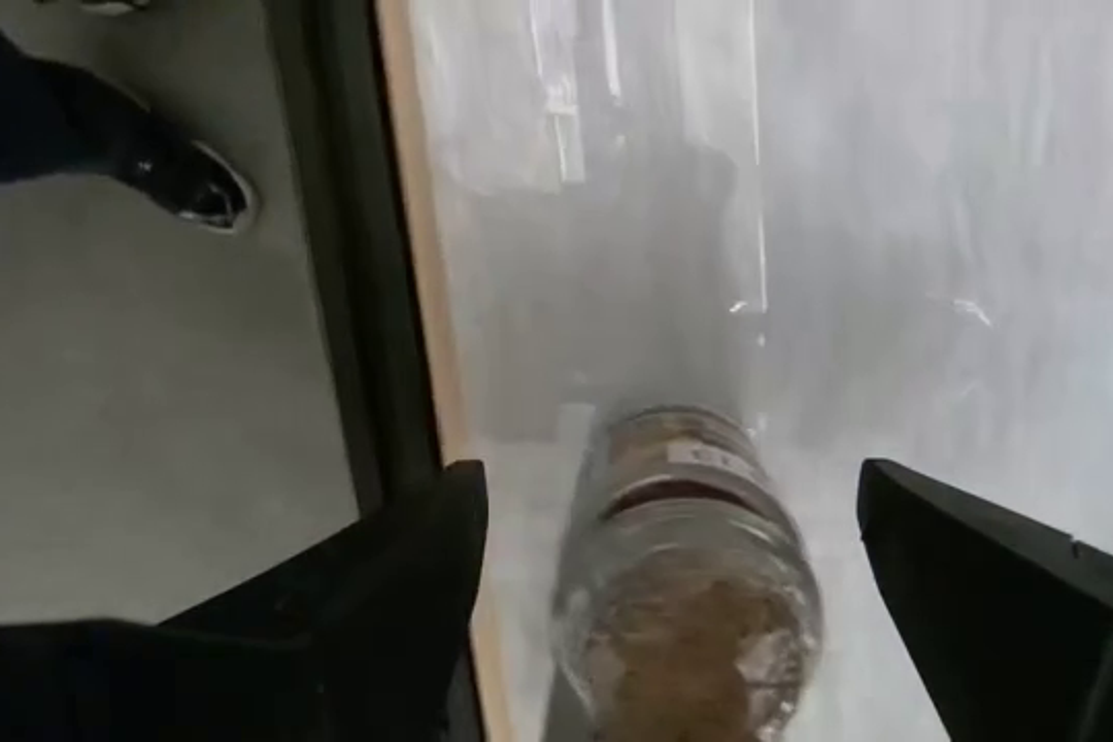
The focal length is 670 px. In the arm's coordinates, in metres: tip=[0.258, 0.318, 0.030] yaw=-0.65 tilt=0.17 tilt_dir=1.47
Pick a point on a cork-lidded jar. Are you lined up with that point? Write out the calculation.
Cork-lidded jar: pixel (689, 567)
Where the gripper would land: (680, 487)
Offset right in the image ≈ 0.002 m
Offset up in the image ≈ -0.004 m
Image right, in the arm's axes = (cos(yaw), sin(yaw)) = (cos(-0.65), sin(-0.65)) = (0.796, -0.605)
Image up, in the arm's axes = (-sin(yaw), cos(yaw)) = (0.605, 0.796)
Move = offset right × image right + offset up × image up = 0.002 × (0.796, -0.605) + (-0.004) × (0.605, 0.796) = (-0.001, -0.004) m
Target = tip + move = (0.258, 0.318) + (-0.001, -0.004) = (0.257, 0.314) m
Distance to move = √((-0.001)² + (-0.004)²) = 0.004 m
Lined up (within 0.02 m)? 0.004 < 0.02, so yes
